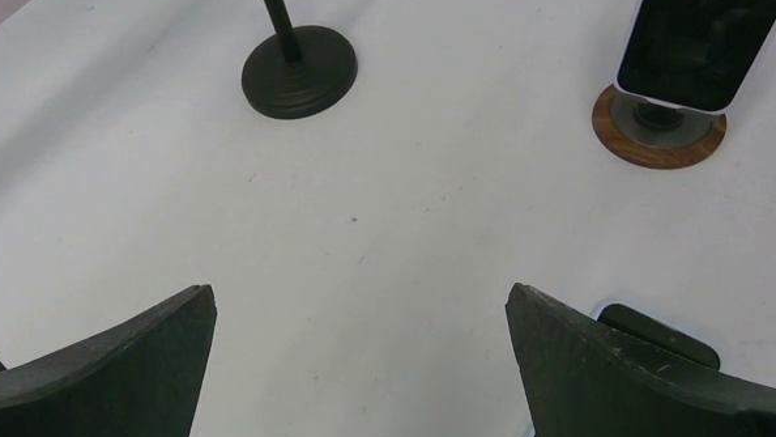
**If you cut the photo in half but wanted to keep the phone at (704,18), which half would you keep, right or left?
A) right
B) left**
A)

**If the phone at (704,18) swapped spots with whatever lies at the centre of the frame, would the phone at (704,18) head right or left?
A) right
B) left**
B)

